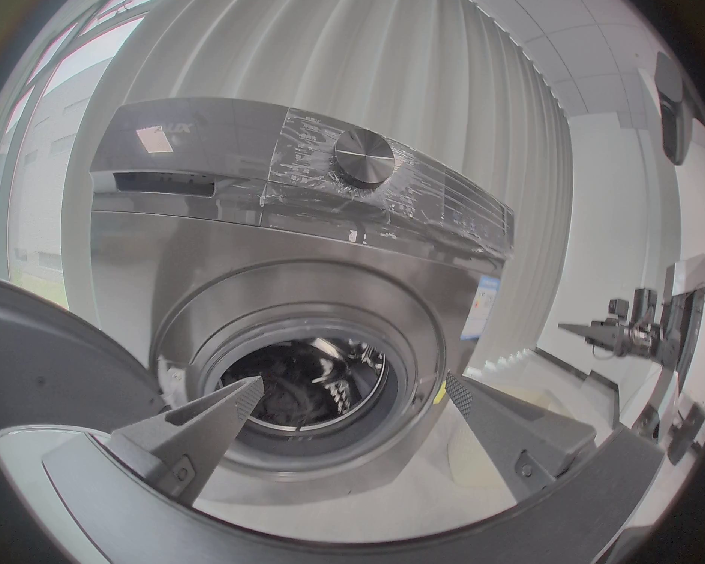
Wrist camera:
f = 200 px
- measured distance the surface at (263,138) to the surface at (509,353): 201.1 centimetres
- the surface at (418,342) → the surface at (351,313) length: 12.1 centimetres
- the surface at (269,260) distance to camera: 17.4 centimetres
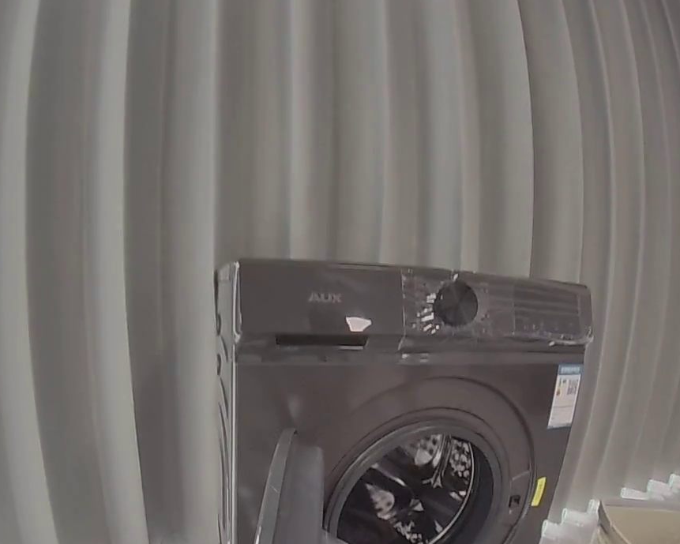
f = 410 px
- measured distance the surface at (462,331) to the surface at (447,424): 13.9 centimetres
- the surface at (538,497) → the surface at (53,13) length: 136.4 centimetres
- the surface at (366,206) distance to camera: 103.8 centimetres
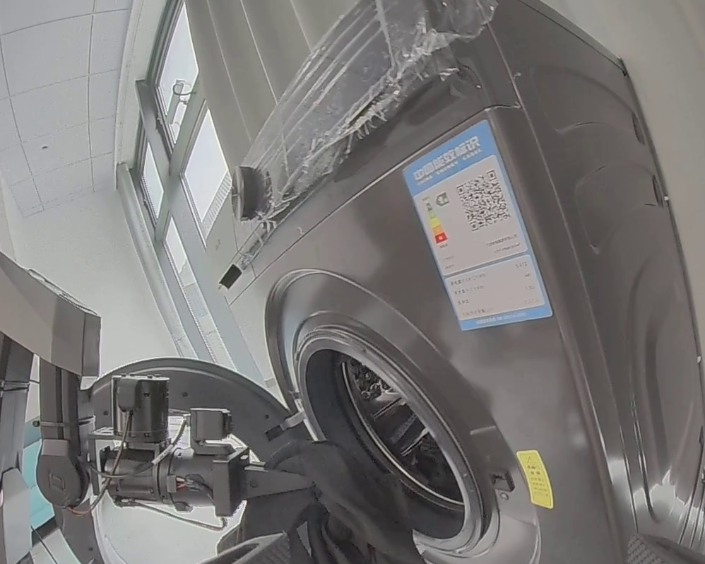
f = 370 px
- measured distance the surface at (183,142) to the surface at (268,197): 257.8 centimetres
- the surface at (268,295) → the surface at (383,350) length: 20.5 centimetres
- the surface at (268,295) distance to camera: 47.7 centimetres
